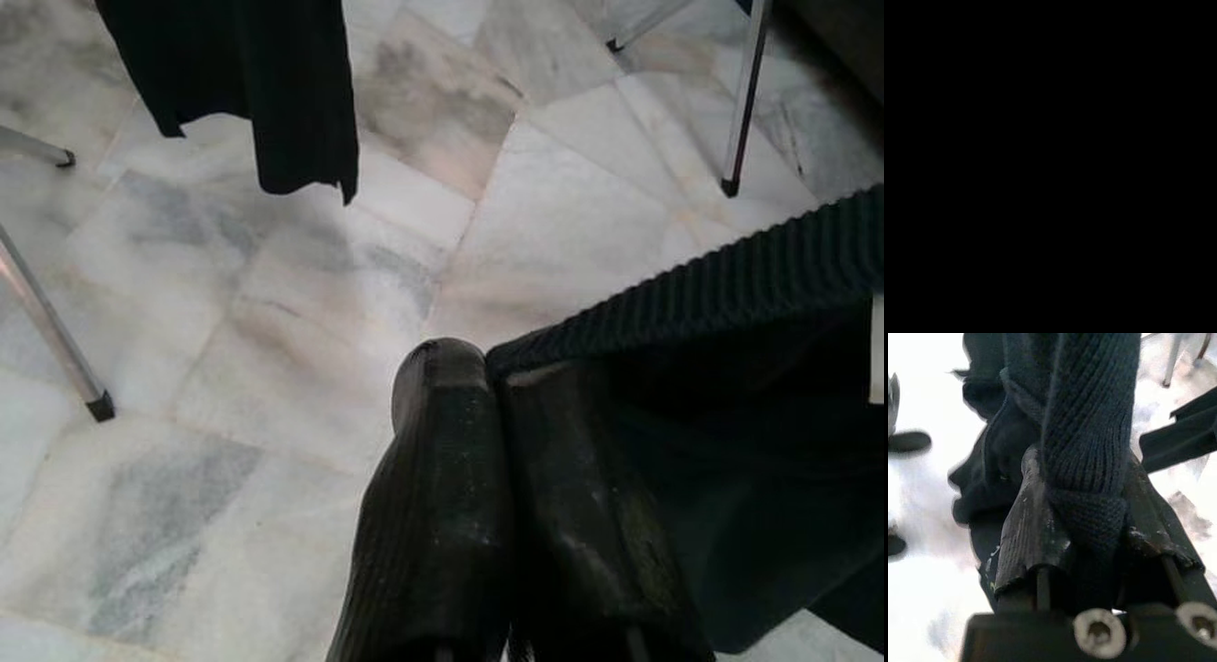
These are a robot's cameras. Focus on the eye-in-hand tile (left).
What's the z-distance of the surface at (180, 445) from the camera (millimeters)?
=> 720 millimeters
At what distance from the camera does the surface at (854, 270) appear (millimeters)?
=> 79 millimeters
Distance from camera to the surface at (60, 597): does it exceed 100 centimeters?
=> no
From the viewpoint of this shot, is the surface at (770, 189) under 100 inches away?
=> yes
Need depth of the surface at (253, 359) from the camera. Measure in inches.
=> 30.8 inches
